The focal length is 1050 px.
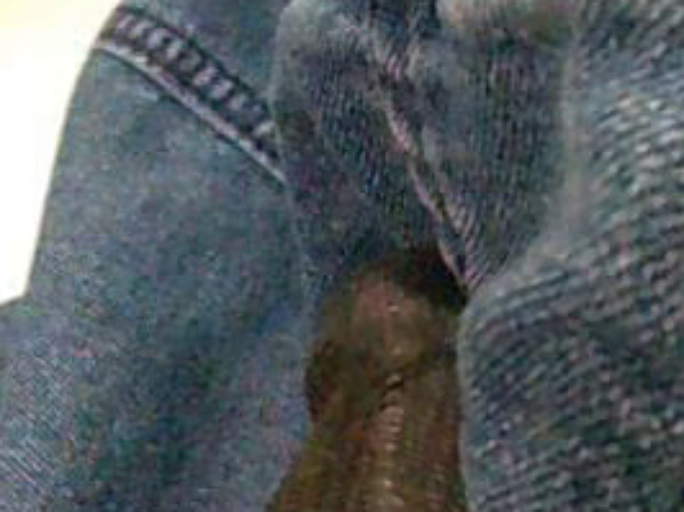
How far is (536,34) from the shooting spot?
6.0cm

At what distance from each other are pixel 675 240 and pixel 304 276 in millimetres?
61

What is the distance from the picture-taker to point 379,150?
8.6 centimetres

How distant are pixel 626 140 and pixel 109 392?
7.5 centimetres

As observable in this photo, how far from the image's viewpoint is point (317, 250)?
0.345 ft

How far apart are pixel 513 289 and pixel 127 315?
2.71 inches

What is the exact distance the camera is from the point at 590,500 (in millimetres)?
54

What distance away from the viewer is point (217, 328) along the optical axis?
11.7cm

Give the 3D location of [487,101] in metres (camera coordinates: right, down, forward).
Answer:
(0.009, -0.010, 0.065)

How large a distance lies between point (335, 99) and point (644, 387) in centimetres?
4.2

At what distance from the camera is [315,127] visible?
0.09 metres

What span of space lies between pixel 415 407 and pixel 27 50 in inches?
17.23

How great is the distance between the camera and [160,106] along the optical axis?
129 millimetres

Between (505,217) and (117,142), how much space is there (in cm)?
7.3

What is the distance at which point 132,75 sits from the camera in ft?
0.43

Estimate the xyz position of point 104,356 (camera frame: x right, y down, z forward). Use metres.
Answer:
(-0.026, 0.011, 0.115)

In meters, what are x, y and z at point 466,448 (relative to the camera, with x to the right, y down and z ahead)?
(0.007, 0.011, 0.060)

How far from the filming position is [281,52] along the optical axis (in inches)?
3.60
